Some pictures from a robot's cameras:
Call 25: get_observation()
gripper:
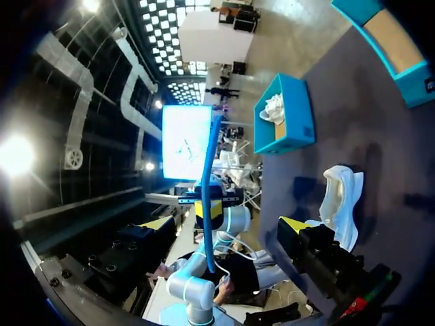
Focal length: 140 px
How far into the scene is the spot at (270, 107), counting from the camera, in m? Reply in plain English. Maybe 0.653 m.
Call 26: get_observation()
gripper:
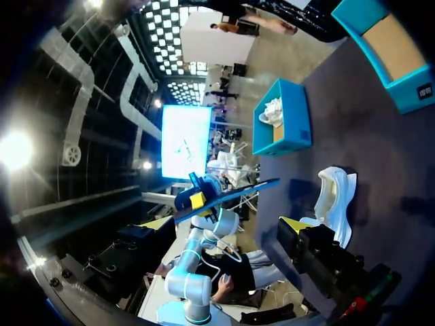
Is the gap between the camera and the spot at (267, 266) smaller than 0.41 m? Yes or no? no
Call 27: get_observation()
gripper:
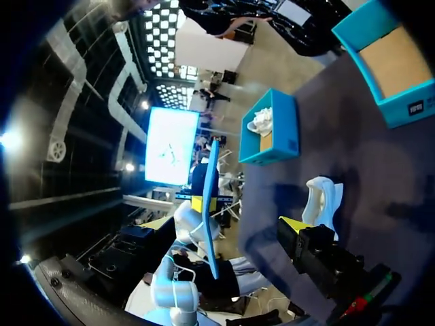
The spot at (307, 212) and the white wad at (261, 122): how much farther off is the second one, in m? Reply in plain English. It's 0.357 m deeper.
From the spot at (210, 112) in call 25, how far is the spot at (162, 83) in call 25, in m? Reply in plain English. Looks like 6.857 m.
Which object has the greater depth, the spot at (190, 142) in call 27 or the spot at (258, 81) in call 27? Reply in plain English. The spot at (258, 81) in call 27 is the more distant one.
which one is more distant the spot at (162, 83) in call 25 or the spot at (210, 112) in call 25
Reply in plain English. The spot at (162, 83) in call 25, by depth.
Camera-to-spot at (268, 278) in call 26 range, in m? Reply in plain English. Its depth is about 0.846 m.
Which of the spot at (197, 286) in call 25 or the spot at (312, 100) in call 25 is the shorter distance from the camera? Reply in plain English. The spot at (197, 286) in call 25 is nearer the lens.
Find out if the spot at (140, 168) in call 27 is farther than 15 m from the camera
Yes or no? no
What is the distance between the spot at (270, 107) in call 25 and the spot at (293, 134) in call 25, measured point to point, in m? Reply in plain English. I get 0.262 m.
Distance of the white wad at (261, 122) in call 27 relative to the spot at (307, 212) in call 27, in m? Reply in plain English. Close to 0.517 m.
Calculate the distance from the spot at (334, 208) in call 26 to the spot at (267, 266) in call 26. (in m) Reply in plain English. It's about 1.019 m.
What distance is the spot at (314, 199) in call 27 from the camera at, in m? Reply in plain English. Maybe 0.374 m.
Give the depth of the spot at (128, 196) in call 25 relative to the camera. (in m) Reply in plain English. Around 5.030 m.
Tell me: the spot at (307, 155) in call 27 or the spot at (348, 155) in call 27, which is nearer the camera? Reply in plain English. The spot at (348, 155) in call 27 is closest.
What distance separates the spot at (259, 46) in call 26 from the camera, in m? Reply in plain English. Around 3.277 m.
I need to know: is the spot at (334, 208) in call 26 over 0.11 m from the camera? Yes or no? yes
